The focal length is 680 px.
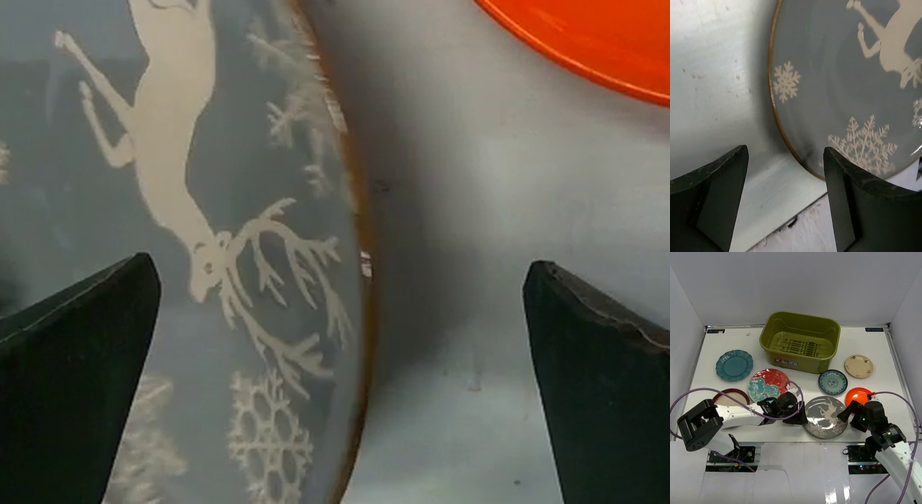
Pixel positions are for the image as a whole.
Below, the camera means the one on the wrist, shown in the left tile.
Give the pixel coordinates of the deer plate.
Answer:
(158, 208)

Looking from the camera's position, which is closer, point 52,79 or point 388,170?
point 388,170

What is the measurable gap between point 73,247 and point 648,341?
200mm

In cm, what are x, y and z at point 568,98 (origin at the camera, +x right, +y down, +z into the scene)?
(4.8, -3.1, 13.5)

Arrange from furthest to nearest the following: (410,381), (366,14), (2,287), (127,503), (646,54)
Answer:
(2,287), (127,503), (410,381), (366,14), (646,54)

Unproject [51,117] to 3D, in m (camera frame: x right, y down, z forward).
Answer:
(-0.094, -0.045, 0.226)

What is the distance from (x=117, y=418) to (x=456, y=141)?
92 mm

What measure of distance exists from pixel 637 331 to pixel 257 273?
10.7 cm

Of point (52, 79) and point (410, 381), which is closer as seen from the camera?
point (410, 381)

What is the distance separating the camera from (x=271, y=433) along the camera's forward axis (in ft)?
0.65

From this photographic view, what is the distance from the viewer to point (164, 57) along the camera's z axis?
0.18 m

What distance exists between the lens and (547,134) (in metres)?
0.14

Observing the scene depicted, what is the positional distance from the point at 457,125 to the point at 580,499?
0.264ft

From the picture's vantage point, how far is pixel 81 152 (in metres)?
0.22

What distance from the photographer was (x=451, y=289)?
6.63 inches

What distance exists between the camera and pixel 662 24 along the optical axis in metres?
0.11

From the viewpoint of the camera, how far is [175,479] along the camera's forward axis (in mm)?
229

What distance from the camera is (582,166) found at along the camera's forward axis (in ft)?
0.45
